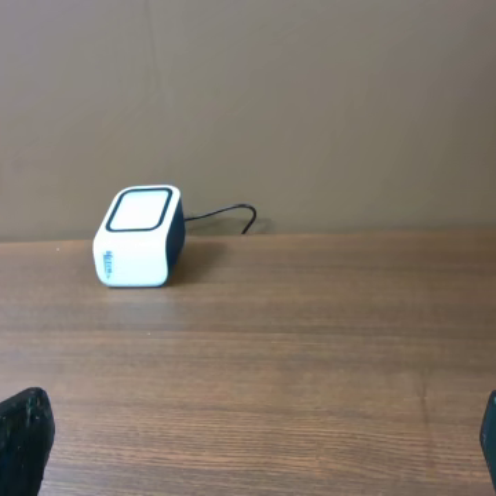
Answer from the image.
The side offset from the fingertips to the scanner @ (137, 237) works out to 151 mm left.
For the fingertips to be even with the scanner @ (137, 237), the arm must advance 395 mm.
